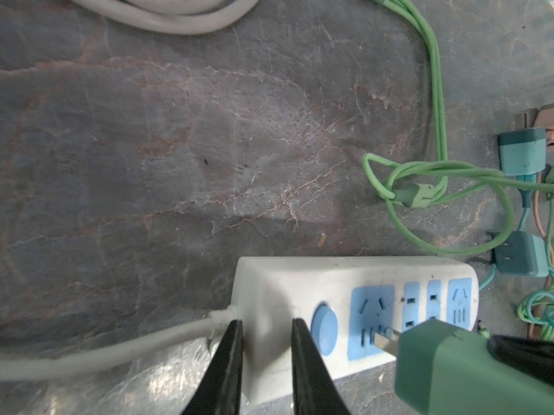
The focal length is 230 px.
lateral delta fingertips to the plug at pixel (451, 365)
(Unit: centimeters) 6.8 right
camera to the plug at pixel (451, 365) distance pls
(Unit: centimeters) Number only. 8.5
